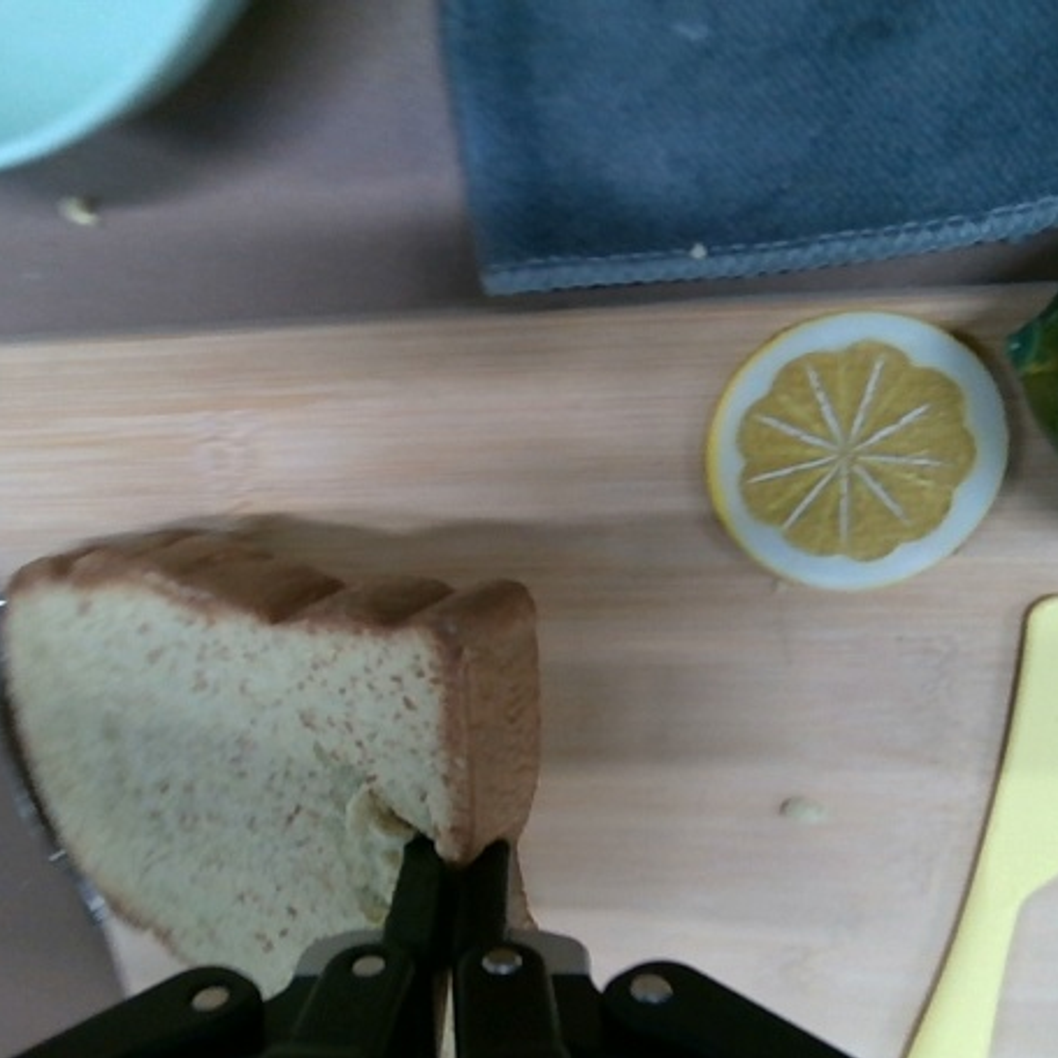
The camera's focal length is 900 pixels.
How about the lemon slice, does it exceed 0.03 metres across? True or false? True
